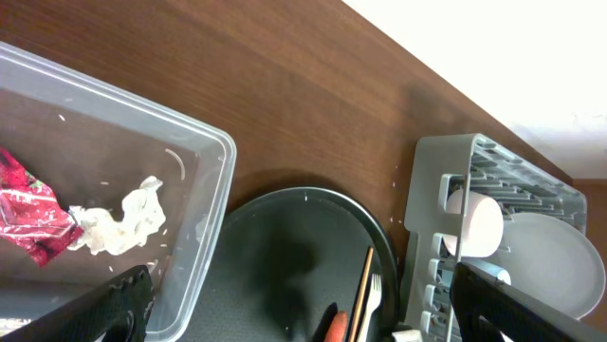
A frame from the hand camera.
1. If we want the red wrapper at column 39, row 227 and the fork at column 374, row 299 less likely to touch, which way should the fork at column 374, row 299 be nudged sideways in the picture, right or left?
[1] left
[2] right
[2] right
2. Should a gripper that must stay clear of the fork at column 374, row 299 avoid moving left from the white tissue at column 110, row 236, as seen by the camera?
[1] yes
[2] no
[2] no
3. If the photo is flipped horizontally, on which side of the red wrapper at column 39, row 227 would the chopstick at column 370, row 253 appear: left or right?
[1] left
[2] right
[1] left
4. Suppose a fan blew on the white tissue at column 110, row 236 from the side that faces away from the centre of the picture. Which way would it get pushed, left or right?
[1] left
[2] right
[2] right
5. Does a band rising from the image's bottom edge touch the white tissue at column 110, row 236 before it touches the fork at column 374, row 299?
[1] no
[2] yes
[1] no
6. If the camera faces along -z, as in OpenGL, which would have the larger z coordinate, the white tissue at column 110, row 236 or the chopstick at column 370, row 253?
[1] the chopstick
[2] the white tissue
[2] the white tissue
